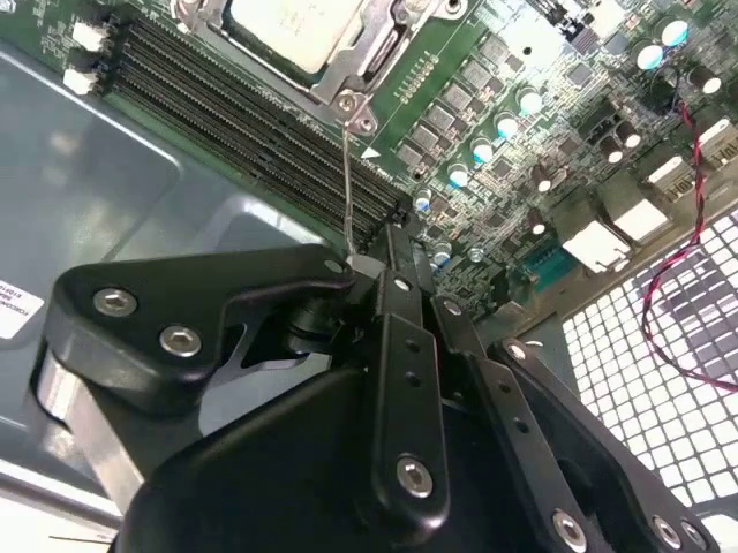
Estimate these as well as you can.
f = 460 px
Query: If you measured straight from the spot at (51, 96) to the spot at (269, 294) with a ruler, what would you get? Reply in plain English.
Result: The Euclidean distance from the spot at (51, 96) to the spot at (269, 294) measures 17.4cm.
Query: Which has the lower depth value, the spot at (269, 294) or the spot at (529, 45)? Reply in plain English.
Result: Comparing the spot at (269, 294) and the spot at (529, 45), the smaller distance from the camera belongs to the spot at (269, 294).
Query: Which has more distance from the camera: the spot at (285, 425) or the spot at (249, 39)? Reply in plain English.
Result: When the spot at (249, 39) and the spot at (285, 425) are compared by camera distance, the farther is the spot at (249, 39).
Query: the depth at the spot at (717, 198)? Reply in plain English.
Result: Looking through the camera, the spot at (717, 198) is about 16.6cm away.
